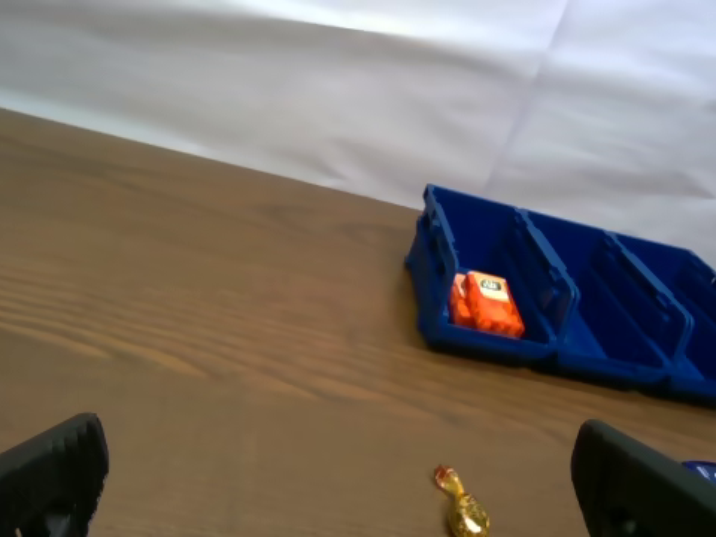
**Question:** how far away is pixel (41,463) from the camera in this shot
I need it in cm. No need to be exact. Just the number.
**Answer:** 8

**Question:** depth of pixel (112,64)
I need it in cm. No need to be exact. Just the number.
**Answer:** 52

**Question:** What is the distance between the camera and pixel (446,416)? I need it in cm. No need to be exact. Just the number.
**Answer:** 34

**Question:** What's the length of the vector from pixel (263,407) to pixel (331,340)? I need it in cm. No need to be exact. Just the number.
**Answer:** 9

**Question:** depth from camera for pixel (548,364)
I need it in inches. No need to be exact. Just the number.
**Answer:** 16

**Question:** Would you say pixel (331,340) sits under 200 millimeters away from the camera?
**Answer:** no

